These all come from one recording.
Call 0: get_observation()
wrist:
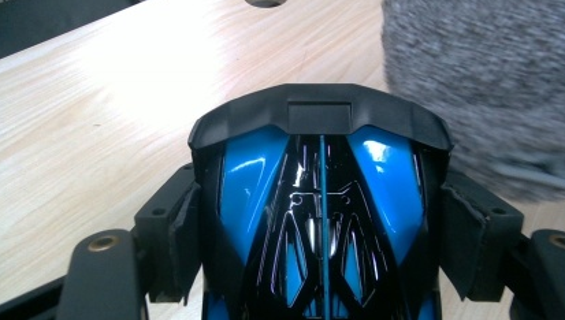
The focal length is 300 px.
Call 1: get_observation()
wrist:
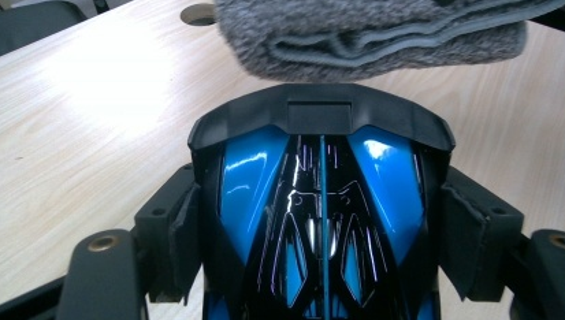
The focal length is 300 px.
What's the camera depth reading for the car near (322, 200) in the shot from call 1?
7.1 centimeters
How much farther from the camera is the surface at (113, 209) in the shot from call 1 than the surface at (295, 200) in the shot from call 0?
12.3 centimeters
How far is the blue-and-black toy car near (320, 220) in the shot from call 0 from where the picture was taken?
7.2 centimeters
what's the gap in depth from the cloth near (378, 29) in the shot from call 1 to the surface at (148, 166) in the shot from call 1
7.7 centimeters
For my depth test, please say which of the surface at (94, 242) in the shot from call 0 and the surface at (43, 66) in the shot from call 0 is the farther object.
The surface at (43, 66) in the shot from call 0
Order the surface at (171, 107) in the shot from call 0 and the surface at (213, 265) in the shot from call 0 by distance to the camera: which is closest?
The surface at (213, 265) in the shot from call 0
